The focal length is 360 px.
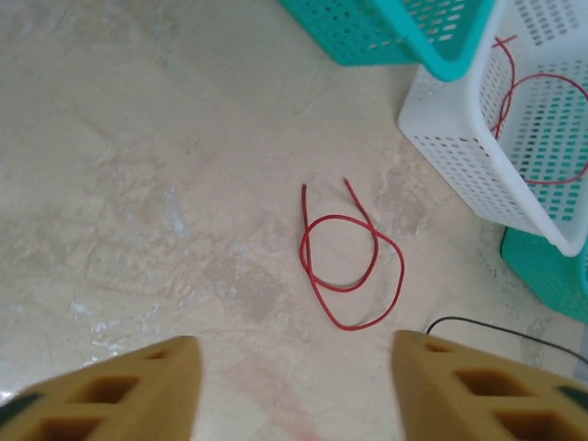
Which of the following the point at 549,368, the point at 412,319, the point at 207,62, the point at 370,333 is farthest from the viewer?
the point at 549,368

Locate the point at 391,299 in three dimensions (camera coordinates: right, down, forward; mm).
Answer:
(105, 84, 369)

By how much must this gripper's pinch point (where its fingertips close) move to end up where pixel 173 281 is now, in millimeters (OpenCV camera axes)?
(-81, 9, 150)

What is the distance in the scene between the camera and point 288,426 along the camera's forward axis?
298 millimetres

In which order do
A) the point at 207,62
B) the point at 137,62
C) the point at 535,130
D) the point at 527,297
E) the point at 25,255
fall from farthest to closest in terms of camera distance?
the point at 527,297
the point at 535,130
the point at 207,62
the point at 137,62
the point at 25,255

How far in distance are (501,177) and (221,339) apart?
0.26 metres

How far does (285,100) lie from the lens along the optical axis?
0.29 m

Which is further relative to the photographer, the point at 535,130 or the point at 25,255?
the point at 535,130

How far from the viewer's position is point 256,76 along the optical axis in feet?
0.91

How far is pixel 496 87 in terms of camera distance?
469mm

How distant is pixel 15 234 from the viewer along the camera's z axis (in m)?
0.20

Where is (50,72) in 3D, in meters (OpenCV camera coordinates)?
(-0.138, -0.084, 0.203)

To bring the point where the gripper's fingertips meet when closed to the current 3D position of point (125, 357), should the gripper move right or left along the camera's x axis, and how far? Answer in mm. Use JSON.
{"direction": "left", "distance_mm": 37}

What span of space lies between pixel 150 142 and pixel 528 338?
60.7 centimetres

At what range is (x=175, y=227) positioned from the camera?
244 millimetres

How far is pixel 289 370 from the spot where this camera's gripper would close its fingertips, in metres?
0.23

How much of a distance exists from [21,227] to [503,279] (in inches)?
21.54

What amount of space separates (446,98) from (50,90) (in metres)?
0.28

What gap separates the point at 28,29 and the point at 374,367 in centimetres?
37.7

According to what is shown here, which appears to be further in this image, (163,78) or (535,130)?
(535,130)

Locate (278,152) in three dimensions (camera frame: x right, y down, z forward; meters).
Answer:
(-0.009, -0.053, 0.290)

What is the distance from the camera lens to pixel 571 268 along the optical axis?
0.39 metres

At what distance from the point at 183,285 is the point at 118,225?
0.06 metres

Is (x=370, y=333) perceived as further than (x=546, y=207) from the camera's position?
No

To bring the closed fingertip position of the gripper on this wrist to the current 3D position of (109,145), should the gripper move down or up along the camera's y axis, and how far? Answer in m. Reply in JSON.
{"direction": "up", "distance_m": 0.079}

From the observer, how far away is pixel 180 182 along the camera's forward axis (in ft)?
0.81

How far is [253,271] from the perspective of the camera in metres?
0.28
